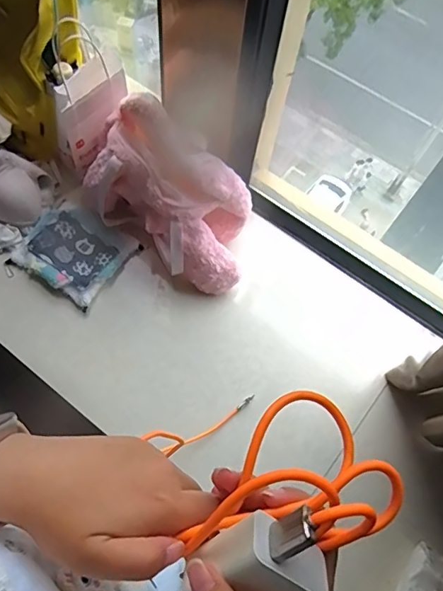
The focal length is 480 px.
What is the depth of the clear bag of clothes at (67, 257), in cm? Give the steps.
Opposite edges: (34, 224), (112, 278)
Real size ≈ 20.9 cm
Apparent size = √((112 − 34)² + (278 − 224)²) = 95 px
Distance = focal length × real size ÷ apparent size = 480 × 20.9 ÷ 95 = 105.6 cm
